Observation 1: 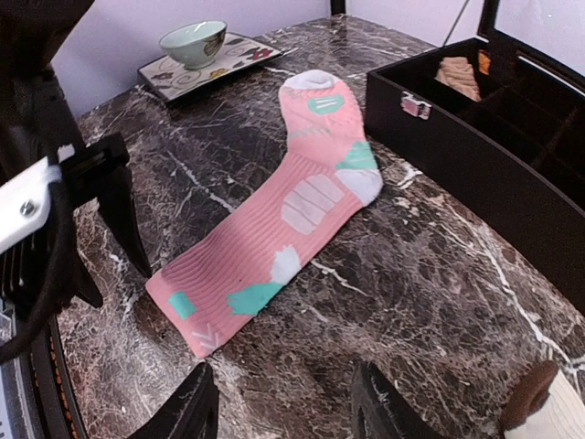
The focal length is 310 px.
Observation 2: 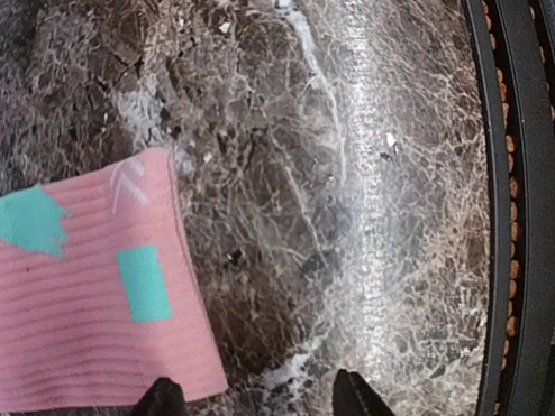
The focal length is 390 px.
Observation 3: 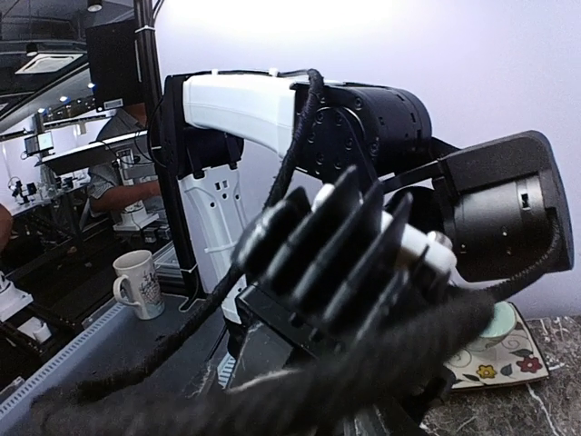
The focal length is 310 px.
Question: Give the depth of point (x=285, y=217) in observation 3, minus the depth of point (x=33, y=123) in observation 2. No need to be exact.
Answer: -7 cm

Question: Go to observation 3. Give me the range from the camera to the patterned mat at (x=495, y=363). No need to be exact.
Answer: 38 cm

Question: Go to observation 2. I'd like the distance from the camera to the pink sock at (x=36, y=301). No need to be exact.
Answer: 12 cm

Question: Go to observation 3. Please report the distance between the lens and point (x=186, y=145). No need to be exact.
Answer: 33 cm

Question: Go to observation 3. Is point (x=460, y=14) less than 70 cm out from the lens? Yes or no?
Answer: yes

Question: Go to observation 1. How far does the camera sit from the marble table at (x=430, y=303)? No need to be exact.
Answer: 21 cm

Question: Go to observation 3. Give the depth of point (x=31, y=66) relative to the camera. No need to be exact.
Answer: 323 cm

